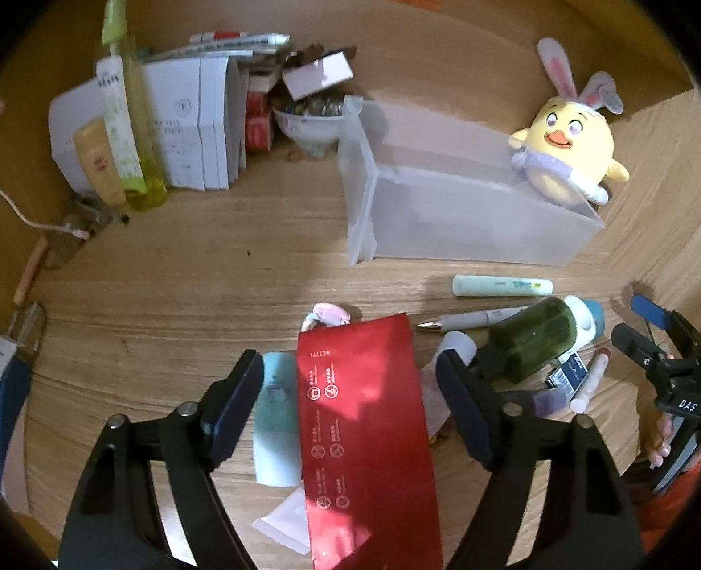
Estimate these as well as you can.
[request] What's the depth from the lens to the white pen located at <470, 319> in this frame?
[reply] Approximately 17.4cm.
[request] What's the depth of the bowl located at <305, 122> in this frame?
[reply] Approximately 24.9cm.
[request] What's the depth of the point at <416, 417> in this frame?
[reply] Approximately 10.0cm.
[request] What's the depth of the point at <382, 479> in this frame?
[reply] Approximately 8.8cm.
